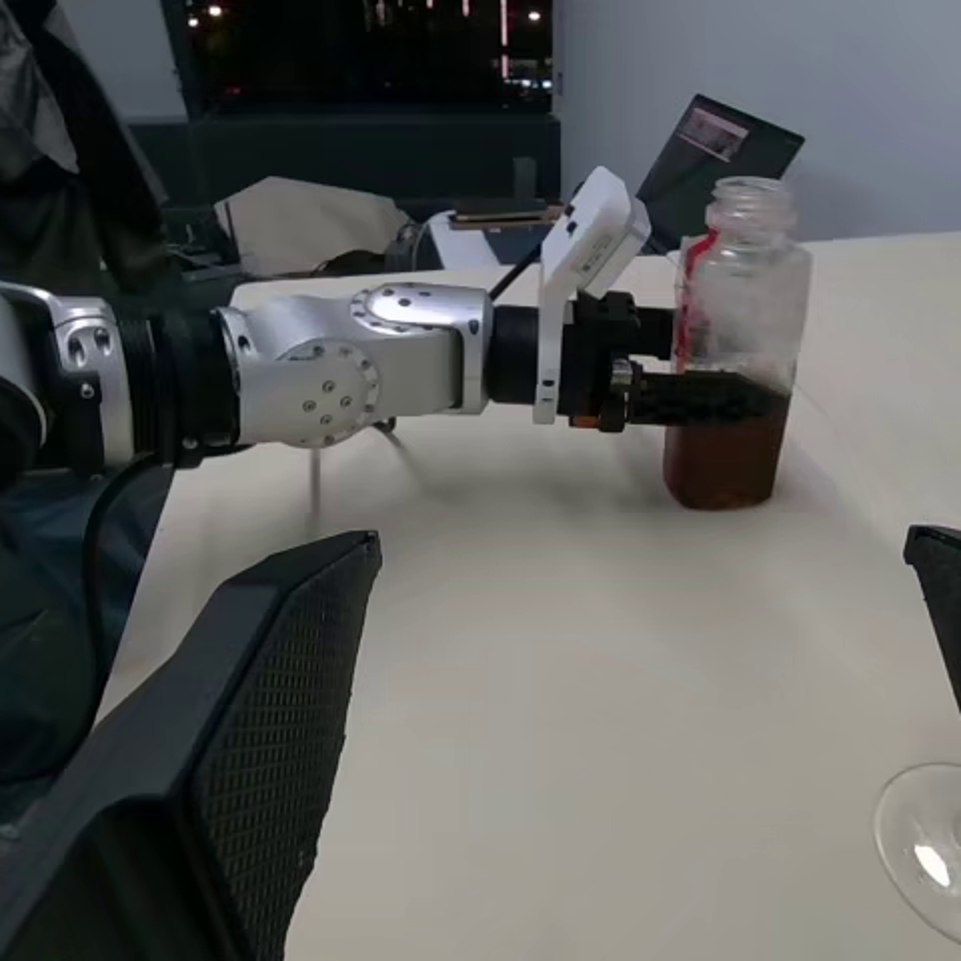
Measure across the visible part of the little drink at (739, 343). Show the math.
Physical span ≈ 16.1 cm
Opposite edges: (726, 508), (753, 178)
Span in the image = √((753 - 726)² + (508 - 178)²) = 331 px
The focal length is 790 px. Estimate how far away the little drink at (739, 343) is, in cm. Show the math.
Distance from the camera = focal length × physical span / span in the image = 790 × 16.1 / 331 = 38.4 cm
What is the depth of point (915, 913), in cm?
24.2
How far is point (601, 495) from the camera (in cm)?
41.9
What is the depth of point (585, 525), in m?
0.397
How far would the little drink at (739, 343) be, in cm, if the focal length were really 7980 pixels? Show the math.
Distance from the camera = focal length × physical span / span in the image = 7980 × 16.1 / 331 = 388.2 cm
